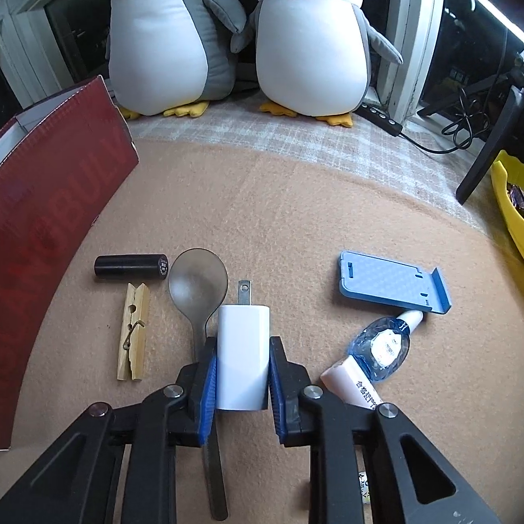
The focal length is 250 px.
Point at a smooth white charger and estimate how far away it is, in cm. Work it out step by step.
Pixel: (244, 324)
Edges: (217, 344), (268, 346)
Size in the image = sqrt((268 - 217)^2 + (346 - 344)^2) = 51 px
Real size ≈ 2.2 cm
Distance from the camera = focal length * real size / size in the image = 250 * 2.2 / 51 = 10.8 cm
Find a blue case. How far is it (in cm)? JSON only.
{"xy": [367, 277], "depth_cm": 13.6}
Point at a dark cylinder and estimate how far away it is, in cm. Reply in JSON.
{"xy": [108, 266], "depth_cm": 15.0}
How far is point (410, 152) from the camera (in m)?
0.202
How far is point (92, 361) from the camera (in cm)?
13.7
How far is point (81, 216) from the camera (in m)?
0.167
